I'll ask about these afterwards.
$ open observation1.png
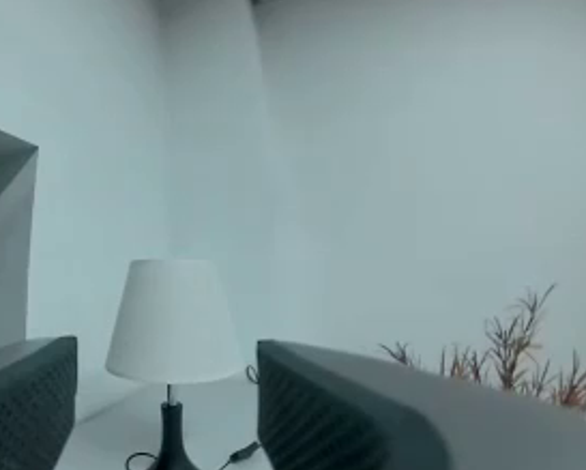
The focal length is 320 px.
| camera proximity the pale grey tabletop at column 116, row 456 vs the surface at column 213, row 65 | the pale grey tabletop at column 116, row 456 |
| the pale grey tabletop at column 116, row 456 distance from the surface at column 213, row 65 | 1.262m |
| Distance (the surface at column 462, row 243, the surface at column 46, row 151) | 1.225m |
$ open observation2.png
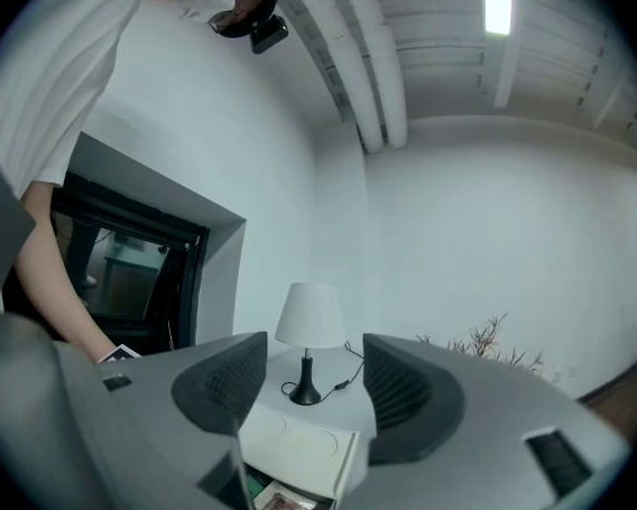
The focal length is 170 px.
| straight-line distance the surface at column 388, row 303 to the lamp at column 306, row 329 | 0.804m |
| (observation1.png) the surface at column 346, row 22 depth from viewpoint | 1.253m |
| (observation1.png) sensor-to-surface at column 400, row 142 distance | 1.173m |
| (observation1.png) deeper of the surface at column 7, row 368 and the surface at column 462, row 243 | the surface at column 462, row 243 |
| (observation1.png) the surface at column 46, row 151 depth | 0.519m |
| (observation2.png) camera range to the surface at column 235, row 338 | 0.082m |
